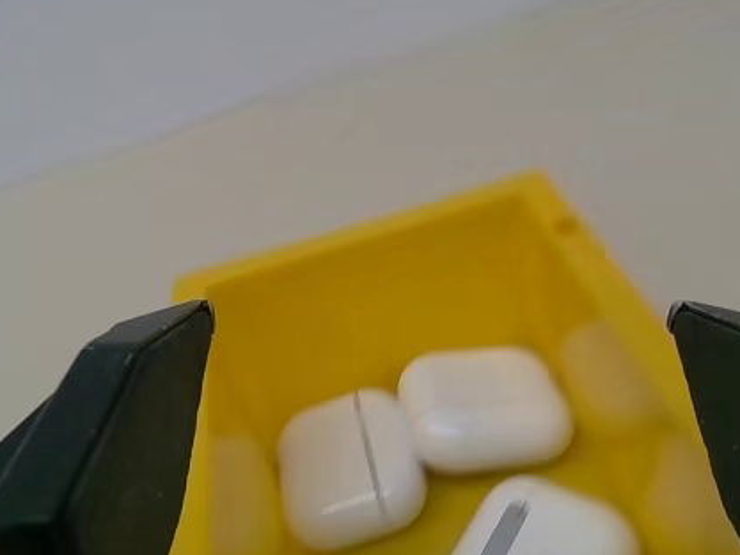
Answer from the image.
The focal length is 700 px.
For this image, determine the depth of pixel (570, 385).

Approximately 7.7 inches

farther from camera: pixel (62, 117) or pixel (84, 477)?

Pixel (62, 117)

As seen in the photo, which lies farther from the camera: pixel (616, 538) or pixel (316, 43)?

Pixel (316, 43)

